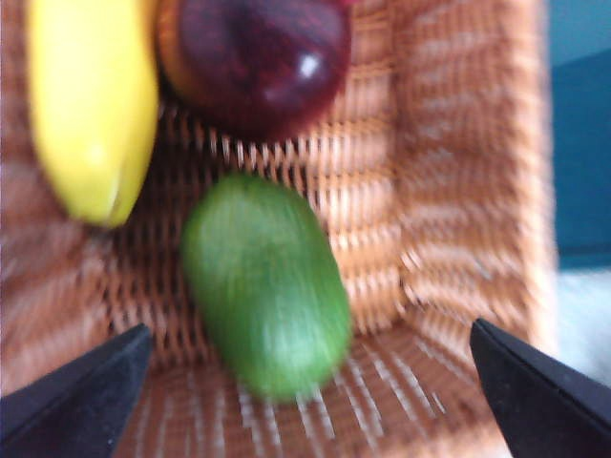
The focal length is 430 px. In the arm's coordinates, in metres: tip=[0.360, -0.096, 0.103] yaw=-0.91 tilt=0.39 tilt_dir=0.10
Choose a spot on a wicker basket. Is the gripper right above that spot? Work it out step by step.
Wicker basket: pixel (423, 172)
Where the gripper would land: (302, 317)
Gap right in the picture ≈ 0.059 m
Gap up in the picture ≈ 0.052 m
Picture right, in the arm's axes = (cos(yaw), sin(yaw)) = (cos(-0.91), sin(-0.91)) = (0.614, -0.790)
Picture up, in the arm's axes = (-sin(yaw), cos(yaw)) = (0.790, 0.614)
Move = gap right * picture right + gap up * picture up = 0.059 * (0.614, -0.790) + 0.052 * (0.790, 0.614) = (0.077, -0.015) m
New position = tip + move = (0.360, -0.096) + (0.077, -0.015) = (0.437, -0.111) m
Distance to move = sqrt(0.077^2 + (-0.015)^2) = 0.078 m
Lined up (within 0.02 m)? 0.078 >= 0.02, so no
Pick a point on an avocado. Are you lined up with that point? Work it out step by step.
Avocado: pixel (262, 272)
Where the gripper would land: (302, 317)
Gap right in the picture ≈ -0.013 m
Gap up in the picture ≈ 0.015 m
Picture right, in the arm's axes = (cos(yaw), sin(yaw)) = (cos(-0.91), sin(-0.91)) = (0.614, -0.790)
Picture up, in the arm's axes = (-sin(yaw), cos(yaw)) = (0.790, 0.614)
Move = gap right * picture right + gap up * picture up = -0.013 * (0.614, -0.790) + 0.015 * (0.790, 0.614) = (0.004, 0.019) m
New position = tip + move = (0.360, -0.096) + (0.004, 0.019) = (0.364, -0.077) m
Distance to move = sqrt(0.004^2 + 0.019^2) = 0.019 m
Lined up (within 0.02 m)? 0.019 < 0.02, so yes
